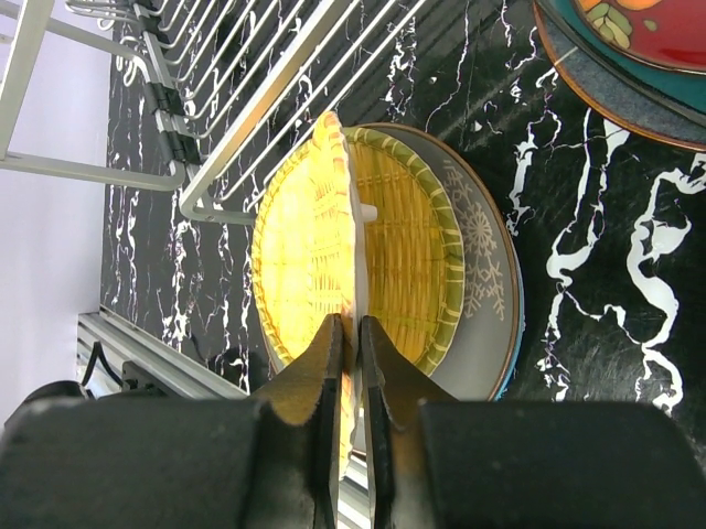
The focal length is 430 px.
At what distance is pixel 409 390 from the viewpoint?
0.082 metres

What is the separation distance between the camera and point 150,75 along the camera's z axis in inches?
15.20

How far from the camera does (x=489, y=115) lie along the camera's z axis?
268mm

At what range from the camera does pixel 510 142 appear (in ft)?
0.854

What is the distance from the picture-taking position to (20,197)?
25.74 inches

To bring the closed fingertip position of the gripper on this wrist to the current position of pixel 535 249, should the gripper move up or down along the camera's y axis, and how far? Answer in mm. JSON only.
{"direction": "up", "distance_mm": 31}

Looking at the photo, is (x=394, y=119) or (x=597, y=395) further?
(x=394, y=119)

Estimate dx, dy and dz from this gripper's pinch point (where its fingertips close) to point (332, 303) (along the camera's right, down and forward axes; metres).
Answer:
(-0.008, -0.006, 0.022)

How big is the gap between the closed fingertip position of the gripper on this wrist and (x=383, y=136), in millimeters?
141

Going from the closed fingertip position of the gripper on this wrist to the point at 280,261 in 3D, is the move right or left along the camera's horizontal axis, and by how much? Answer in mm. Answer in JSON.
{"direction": "left", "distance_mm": 52}

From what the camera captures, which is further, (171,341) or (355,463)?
(171,341)

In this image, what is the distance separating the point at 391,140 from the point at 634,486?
23.5 cm

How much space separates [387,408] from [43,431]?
0.164ft

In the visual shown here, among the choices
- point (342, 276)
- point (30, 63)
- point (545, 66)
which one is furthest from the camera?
point (545, 66)

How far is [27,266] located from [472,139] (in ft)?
2.379

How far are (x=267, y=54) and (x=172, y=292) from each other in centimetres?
29.9

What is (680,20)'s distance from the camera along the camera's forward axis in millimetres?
163

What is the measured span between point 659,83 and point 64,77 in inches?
31.31

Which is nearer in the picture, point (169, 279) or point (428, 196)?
point (428, 196)

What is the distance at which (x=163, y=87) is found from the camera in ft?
1.262

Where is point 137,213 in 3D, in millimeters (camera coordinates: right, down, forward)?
(-301, -77, 587)

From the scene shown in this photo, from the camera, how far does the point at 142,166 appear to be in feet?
1.883

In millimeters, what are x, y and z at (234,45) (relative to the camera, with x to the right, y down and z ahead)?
(-126, -229, 438)

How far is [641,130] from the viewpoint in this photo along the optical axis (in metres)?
0.176

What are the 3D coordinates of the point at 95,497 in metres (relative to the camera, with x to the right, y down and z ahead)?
(-0.018, 0.016, 0.029)

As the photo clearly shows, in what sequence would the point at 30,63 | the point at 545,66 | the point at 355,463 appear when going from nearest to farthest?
the point at 30,63 → the point at 545,66 → the point at 355,463

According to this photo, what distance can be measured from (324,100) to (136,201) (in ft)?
1.192
